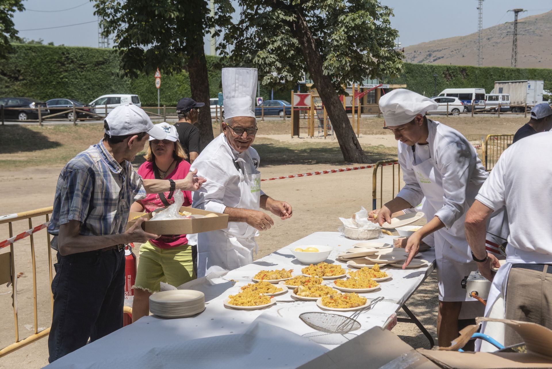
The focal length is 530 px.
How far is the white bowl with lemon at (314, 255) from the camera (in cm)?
351.4
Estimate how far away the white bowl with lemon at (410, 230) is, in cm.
430.9
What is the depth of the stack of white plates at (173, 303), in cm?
252.1
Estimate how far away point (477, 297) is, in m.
2.891
